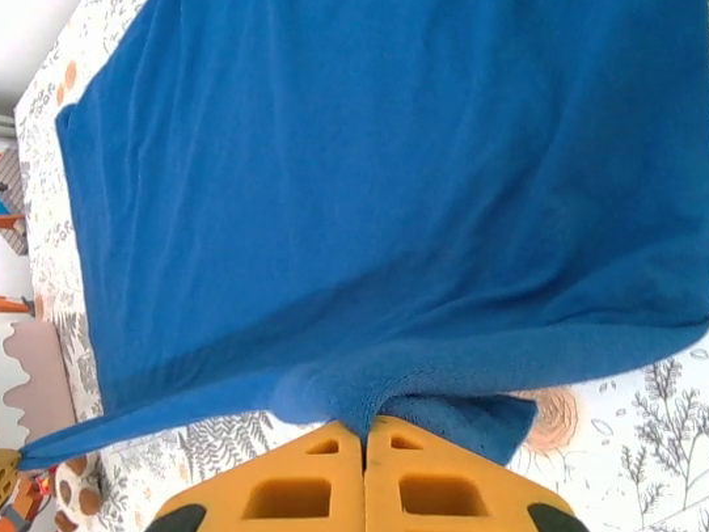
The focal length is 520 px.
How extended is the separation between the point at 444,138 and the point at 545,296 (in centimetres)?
9.8

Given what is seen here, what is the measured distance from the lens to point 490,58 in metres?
0.258

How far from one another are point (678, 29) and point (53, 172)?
741 mm

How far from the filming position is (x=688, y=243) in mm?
207

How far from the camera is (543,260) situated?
244 mm

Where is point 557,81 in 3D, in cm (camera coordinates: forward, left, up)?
(23.9, -9.5, 8.6)

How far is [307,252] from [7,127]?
0.789 meters

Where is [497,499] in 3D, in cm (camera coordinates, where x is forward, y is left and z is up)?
(6.5, -1.8, -2.9)

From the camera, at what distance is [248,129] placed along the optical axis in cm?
39.5

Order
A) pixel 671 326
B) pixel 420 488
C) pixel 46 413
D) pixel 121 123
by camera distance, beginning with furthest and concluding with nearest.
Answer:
pixel 46 413 → pixel 121 123 → pixel 671 326 → pixel 420 488

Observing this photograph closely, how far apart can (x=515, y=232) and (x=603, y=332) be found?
69mm

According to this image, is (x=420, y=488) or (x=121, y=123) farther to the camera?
(x=121, y=123)

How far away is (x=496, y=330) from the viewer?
25.4cm

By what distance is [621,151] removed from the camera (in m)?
0.223

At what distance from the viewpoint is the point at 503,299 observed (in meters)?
0.255

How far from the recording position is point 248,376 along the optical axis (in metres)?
0.347

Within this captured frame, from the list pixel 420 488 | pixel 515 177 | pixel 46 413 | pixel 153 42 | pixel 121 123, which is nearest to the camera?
pixel 420 488

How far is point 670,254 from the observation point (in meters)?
0.210

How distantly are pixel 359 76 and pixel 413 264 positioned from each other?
123 millimetres

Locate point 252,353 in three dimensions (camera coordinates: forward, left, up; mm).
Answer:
(396, 78, -66)

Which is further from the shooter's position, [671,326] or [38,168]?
[38,168]

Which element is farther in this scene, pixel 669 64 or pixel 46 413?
pixel 46 413

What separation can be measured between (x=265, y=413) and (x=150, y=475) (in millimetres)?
212
